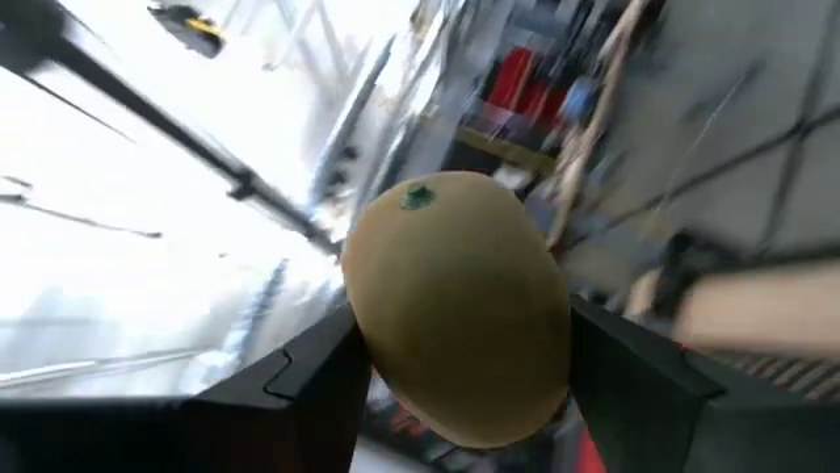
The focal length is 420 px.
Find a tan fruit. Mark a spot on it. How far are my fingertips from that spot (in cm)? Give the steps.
Where the fingertips would meet: at (463, 311), depth: about 10.9 cm
Tan fruit: at (457, 309), depth: about 8.0 cm
Forward = object depth - fingertip depth = 8.0 - 10.9 = -2.9 cm
Right of the fingertips: about -0.4 cm
Down from the fingertips: about -0.5 cm
Distance = sqrt(forward^2 + right^2 + down^2) = sqrt((-2.9)^2 + (-0.4)^2 + (-0.5)^2) = 3.0 cm
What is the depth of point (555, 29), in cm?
535.2
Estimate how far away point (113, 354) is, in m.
2.858
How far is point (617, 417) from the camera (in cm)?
7.7
